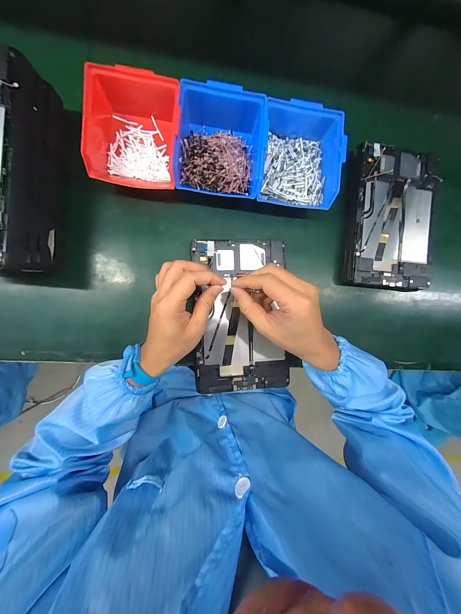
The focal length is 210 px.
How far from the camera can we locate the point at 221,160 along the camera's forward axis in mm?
312

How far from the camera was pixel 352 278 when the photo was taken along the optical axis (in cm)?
35.8

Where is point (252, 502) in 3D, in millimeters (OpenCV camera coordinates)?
(23, 203, 217)

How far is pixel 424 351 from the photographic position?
401 millimetres

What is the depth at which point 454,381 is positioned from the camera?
61.0cm

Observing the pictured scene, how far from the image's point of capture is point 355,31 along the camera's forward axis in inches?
24.36

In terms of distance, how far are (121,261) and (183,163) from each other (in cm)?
17.7

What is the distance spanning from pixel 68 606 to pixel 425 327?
582 millimetres

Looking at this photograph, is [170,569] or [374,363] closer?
[170,569]

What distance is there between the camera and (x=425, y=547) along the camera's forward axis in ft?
0.570

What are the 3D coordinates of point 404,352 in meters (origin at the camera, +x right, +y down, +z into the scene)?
(0.329, 0.086, 0.395)

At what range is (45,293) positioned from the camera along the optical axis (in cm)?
31.8

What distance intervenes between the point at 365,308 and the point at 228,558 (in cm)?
38.9

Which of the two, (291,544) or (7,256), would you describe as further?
(7,256)

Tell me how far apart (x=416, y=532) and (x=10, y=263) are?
48.6 cm

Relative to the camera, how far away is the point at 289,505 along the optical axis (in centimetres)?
22.1

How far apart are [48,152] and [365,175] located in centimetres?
47.7

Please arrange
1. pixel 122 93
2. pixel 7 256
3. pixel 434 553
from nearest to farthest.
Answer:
pixel 434 553, pixel 7 256, pixel 122 93

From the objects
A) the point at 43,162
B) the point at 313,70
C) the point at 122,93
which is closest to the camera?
the point at 43,162

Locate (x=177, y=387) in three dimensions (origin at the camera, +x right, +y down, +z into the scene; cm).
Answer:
(-11.7, 18.1, 46.4)

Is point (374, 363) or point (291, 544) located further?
point (374, 363)

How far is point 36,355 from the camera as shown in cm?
32.2

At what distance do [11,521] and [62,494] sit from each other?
0.052 metres
